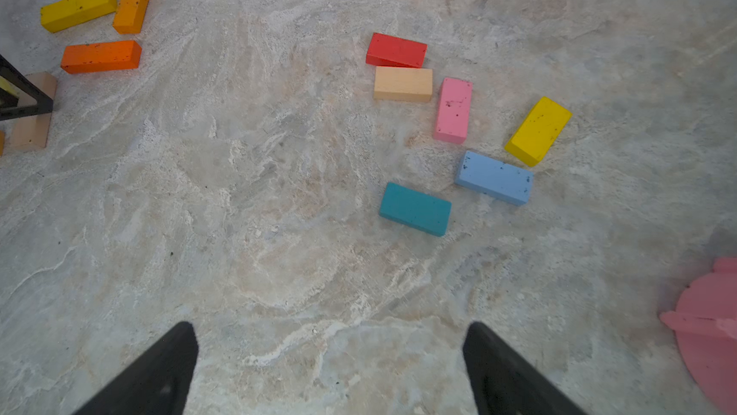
| alignment offset from the gripper axis to the red block at column 392, row 51 | 2.4 in to the right and 2.4 in up |
| the teal block at column 409, row 207 sideways correction | 2.7 in to the right |
| the red block at column 392, row 51 distance along gripper axis | 10.9 in |
